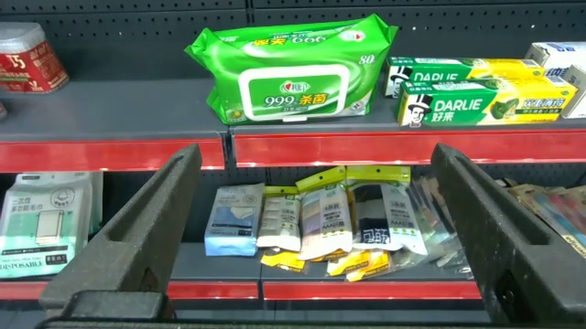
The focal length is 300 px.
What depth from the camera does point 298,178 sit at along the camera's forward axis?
2.672 feet

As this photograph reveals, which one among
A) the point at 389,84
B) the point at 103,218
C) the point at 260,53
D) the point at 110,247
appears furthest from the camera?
the point at 103,218

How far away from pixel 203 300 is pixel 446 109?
0.650m

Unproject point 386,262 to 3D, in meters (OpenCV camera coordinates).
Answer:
(0.195, 0.208, 0.621)

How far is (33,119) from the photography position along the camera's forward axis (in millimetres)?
397

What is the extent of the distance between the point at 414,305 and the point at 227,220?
486 millimetres

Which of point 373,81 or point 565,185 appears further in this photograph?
point 565,185

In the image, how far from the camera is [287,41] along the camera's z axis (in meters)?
0.293

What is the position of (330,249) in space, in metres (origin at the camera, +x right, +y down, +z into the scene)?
(0.082, 0.185, 0.636)

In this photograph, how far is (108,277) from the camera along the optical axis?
69 mm

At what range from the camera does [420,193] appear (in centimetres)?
74.8

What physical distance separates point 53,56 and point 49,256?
1.547 ft

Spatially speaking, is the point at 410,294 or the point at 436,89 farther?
the point at 410,294

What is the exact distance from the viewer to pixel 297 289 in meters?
0.662

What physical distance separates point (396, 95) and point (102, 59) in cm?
49.7

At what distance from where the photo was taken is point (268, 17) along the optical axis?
548 mm

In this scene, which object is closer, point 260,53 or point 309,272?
point 260,53

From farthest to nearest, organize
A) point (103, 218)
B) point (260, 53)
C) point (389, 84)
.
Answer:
point (103, 218) > point (389, 84) > point (260, 53)

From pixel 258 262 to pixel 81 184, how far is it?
46.4 cm

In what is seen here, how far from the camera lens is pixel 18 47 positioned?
1.303 feet

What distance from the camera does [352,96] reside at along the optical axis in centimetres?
33.0

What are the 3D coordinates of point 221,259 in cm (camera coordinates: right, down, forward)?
(-16.4, 22.4, 69.5)

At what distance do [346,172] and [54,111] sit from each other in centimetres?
57.2
